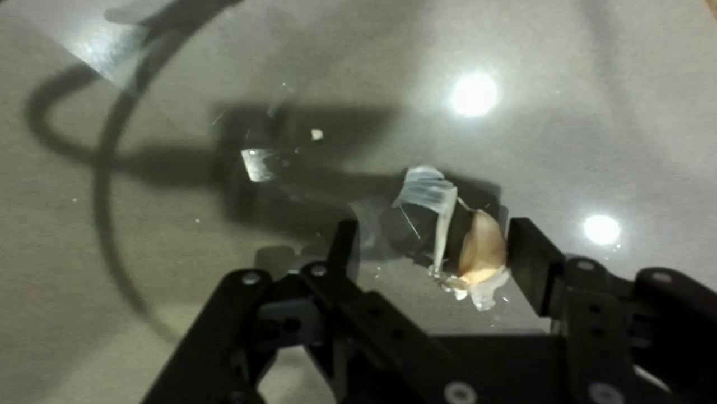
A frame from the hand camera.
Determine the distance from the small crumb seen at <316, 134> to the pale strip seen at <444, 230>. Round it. 0.06 m
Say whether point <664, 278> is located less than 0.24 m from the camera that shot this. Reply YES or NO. YES
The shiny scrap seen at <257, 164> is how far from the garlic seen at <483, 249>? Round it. 0.09 m
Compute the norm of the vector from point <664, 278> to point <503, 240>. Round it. 0.06 m
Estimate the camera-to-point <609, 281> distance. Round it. 0.12 m
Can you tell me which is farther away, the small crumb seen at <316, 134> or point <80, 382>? point <80, 382>
